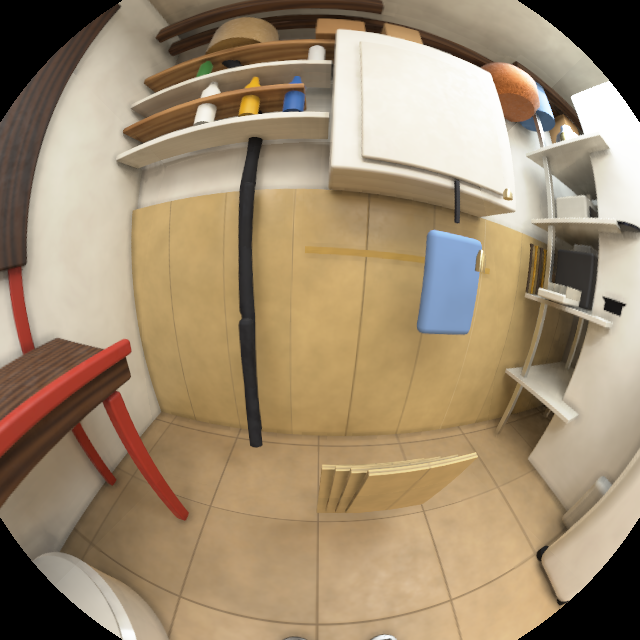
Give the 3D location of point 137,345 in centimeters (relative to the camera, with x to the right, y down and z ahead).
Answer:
(-101.2, 14.1, 96.6)

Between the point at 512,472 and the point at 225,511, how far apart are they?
4.712 ft

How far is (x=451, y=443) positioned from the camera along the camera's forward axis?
103.0 centimetres

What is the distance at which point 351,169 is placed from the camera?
574 millimetres

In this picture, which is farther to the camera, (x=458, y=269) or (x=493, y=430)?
(x=493, y=430)

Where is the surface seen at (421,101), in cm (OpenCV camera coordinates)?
(34.8, -74.9, 45.9)

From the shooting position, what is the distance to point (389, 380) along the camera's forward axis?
1049mm

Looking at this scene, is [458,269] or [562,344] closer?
[458,269]

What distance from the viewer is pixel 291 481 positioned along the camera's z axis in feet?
2.760

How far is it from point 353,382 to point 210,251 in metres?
0.890

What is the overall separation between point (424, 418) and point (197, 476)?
1240mm

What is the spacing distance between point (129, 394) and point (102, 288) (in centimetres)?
57.3

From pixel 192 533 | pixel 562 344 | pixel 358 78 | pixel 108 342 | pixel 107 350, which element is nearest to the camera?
pixel 107 350

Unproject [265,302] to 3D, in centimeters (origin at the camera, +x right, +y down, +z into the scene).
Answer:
(-23.1, -7.4, 94.1)

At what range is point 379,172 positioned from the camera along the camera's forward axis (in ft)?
1.880

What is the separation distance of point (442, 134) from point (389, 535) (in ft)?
4.799

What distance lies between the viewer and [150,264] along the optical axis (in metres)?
0.882

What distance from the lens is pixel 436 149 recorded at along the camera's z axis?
1.698 ft

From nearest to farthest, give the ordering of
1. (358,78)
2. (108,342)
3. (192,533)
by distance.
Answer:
1. (358,78)
2. (192,533)
3. (108,342)

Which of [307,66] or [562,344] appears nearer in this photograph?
[307,66]

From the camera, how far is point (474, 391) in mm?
1086

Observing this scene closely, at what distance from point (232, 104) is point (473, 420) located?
2160 millimetres

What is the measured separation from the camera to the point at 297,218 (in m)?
0.842
